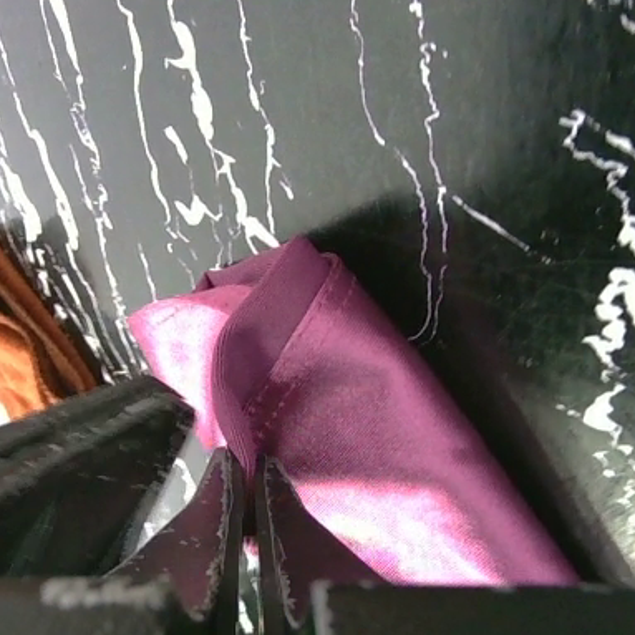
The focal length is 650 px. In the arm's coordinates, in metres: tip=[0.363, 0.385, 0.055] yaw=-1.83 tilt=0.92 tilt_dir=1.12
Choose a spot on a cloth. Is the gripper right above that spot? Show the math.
Cloth: pixel (294, 372)
Spot straight below the gripper: (250, 467)
Error right in the picture ≈ -0.002 m
Error up in the picture ≈ 0.020 m
Picture right, in the arm's axes = (cos(yaw), sin(yaw)) = (cos(-1.83), sin(-1.83)) = (-0.256, -0.967)
Picture up, in the arm's axes = (-sin(yaw), cos(yaw)) = (0.967, -0.256)
Move = error right * picture right + error up * picture up = -0.002 * (-0.256, -0.967) + 0.020 * (0.967, -0.256) = (0.020, -0.003) m
Goal = tip + move = (0.363, 0.385) + (0.020, -0.003) = (0.383, 0.382) m
Distance to move = sqrt(0.020^2 + (-0.003)^2) = 0.02022 m
Lined up (within 0.02 m)? 0.02022 >= 0.02, so no
